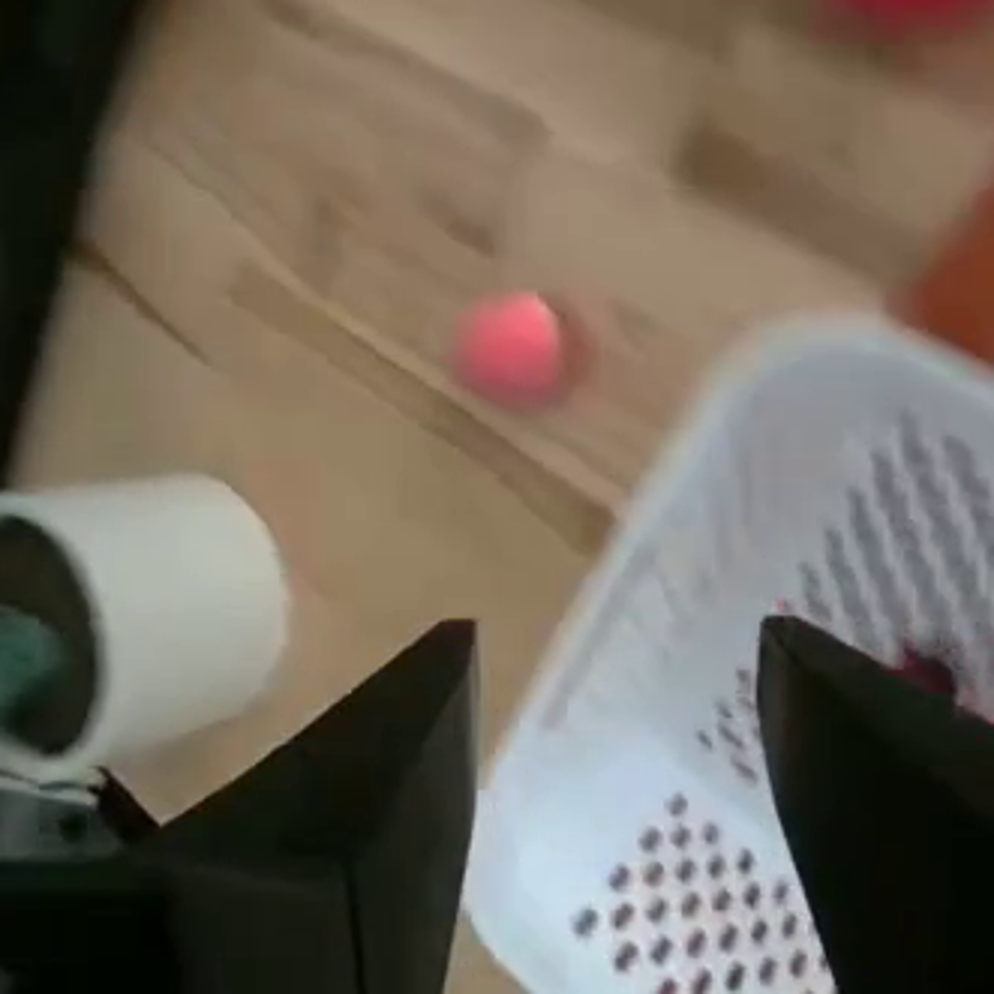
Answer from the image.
- How far does the white perforated plastic container at <971, 641> sit to either side of the jaws?
- 9.1 cm right.
- How deep is the white perforated plastic container at <971, 641> relative to the fingertips, in the gripper's pointing direction?
- 10.6 cm.
